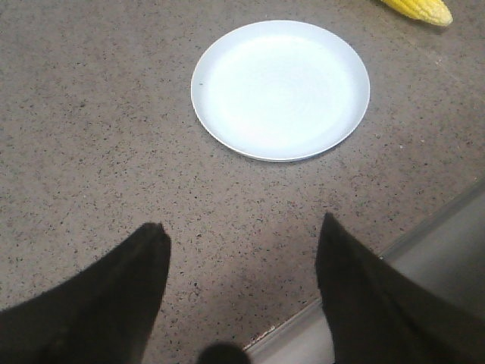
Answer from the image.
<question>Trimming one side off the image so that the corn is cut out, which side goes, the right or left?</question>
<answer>right</answer>
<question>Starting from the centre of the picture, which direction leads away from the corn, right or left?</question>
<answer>left</answer>
